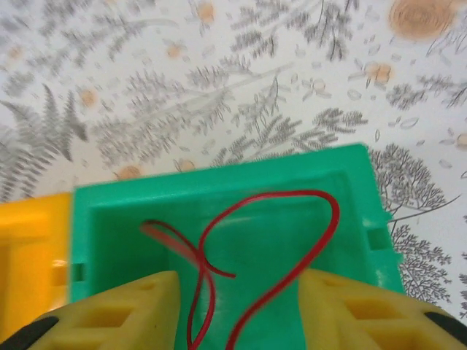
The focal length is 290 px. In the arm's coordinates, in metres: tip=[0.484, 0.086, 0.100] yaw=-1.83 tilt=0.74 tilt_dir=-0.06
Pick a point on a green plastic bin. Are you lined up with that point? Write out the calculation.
Green plastic bin: pixel (220, 181)
Where the gripper would land if it went straight down: (263, 271)
Error right in the picture ≈ -0.008 m
Error up in the picture ≈ 0.036 m
Picture right, in the arm's axes = (cos(yaw), sin(yaw)) = (cos(-1.83), sin(-1.83)) = (-0.256, -0.967)
Picture up, in the arm's axes = (-sin(yaw), cos(yaw)) = (0.967, -0.256)
Move = error right × picture right + error up × picture up = -0.008 × (-0.256, -0.967) + 0.036 × (0.967, -0.256) = (0.037, -0.001) m
Goal = tip + move = (0.484, 0.086) + (0.037, -0.001) = (0.521, 0.085) m
Length of the move = √(0.037² + (-0.001)²) = 0.037 m
Lined up (within 0.02 m)? 0.037 ≥ 0.02, so no
